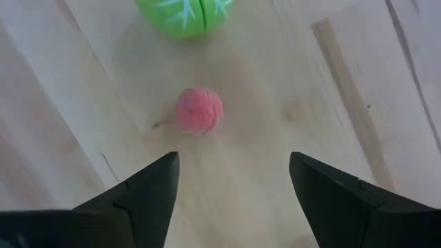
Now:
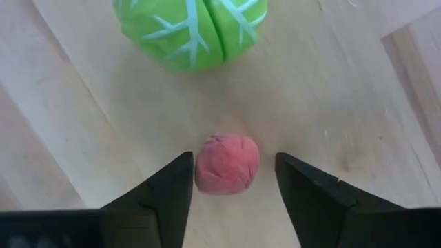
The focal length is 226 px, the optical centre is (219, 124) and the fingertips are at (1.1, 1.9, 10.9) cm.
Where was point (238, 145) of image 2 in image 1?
[205, 95]
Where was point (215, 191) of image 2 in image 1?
[190, 124]
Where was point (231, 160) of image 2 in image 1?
[201, 102]
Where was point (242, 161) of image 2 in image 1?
[209, 104]
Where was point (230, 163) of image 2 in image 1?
[200, 104]
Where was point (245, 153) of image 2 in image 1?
[210, 100]
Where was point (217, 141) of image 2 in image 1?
[191, 91]
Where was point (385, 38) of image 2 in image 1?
[313, 25]
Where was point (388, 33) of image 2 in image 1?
[315, 22]
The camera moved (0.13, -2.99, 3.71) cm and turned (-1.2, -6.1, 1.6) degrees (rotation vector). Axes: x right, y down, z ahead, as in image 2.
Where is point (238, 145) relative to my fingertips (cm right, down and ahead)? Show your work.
Match in image 1: (205, 95)
Lens distortion: small
With the camera's turn undone = (205, 95) rotated by (1.2, 6.1, -1.6) degrees = (228, 90)
Disparity in y = 90 - 145 = -55 px
Pixels from centre = 90 - 124 = -34 px
Depth = (focal length × move down - pixels from centre × move ahead) / disparity = (226 × (-2.99) - (-34) × 3.71) / (-55) = (-675.74 - (-126.14)) / (-55) = -549.6 / (-55) = 10.0 cm
Right of the camera = (x - centre x) × depth / focal length = (238 - 219) × 10.0 / 226 = 0.8 cm
Down from the camera = (y - centre y) × depth / focal length = (145 - 124) × 10.0 / 226 = 0.9 cm
Offset = (right, down, depth) - fingertips = (0.8, 0.9, 10.0) - (1.1, 1.9, 10.9) = (-0.3, -1.0, -0.9) cm
Between the fingers? maybe
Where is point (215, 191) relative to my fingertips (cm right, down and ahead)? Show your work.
Match in image 1: (190, 124)
Lens distortion: small
With the camera's turn undone = (190, 124) rotated by (1.2, 6.1, -1.6) degrees = (214, 120)
Disparity in y = 120 - 191 = -71 px
Pixels from centre = 120 - 124 = -4 px
Depth = (focal length × move down - pixels from centre × move ahead) / disparity = (226 × (-2.99) - (-4) × 3.71) / (-71) = (-675.74 - (-14.84)) / (-71) = -660.9 / (-71) = 9.3 cm
Right of the camera = (x - centre x) × depth / focal length = (215 - 219) × 9.3 / 226 = -0.2 cm
Down from the camera = (y - centre y) × depth / focal length = (191 - 124) × 9.3 / 226 = 2.8 cm
Offset = (right, down, depth) - fingertips = (-0.2, 2.8, 9.3) - (1.1, 1.9, 10.9) = (-1.3, 0.9, -1.6) cm
Between the fingers? yes
